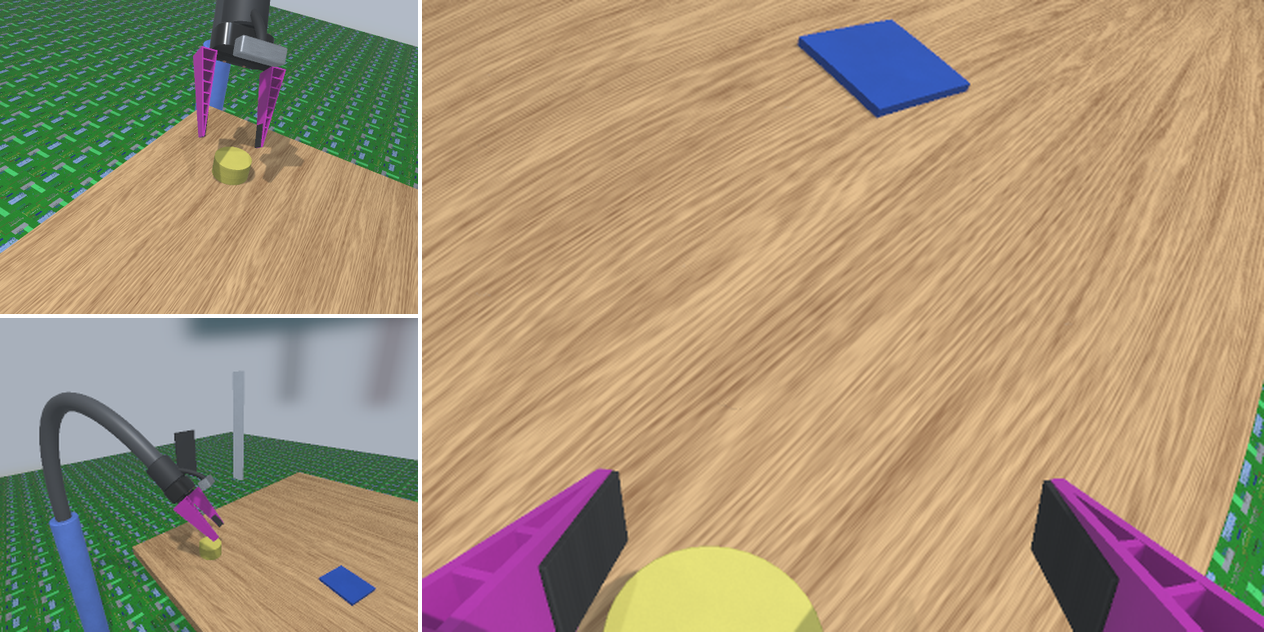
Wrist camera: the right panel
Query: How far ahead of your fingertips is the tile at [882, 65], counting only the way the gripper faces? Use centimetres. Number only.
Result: 25.8
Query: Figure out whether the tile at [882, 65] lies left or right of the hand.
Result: right
